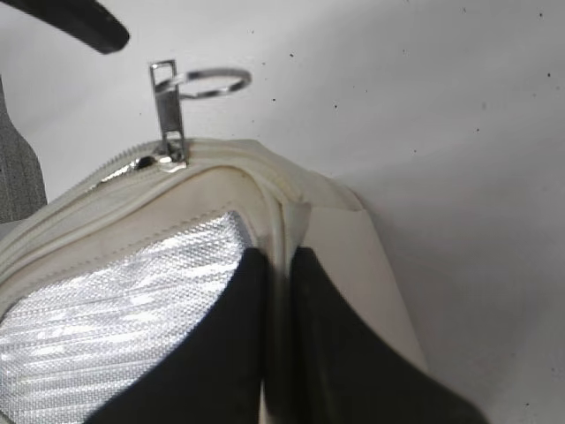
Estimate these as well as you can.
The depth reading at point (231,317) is 8.4cm.
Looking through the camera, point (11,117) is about 35.5cm away.
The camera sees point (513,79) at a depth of 21.2cm.
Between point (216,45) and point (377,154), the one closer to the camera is point (377,154).
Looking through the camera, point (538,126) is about 20.7cm away.
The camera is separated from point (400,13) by 23.5cm.
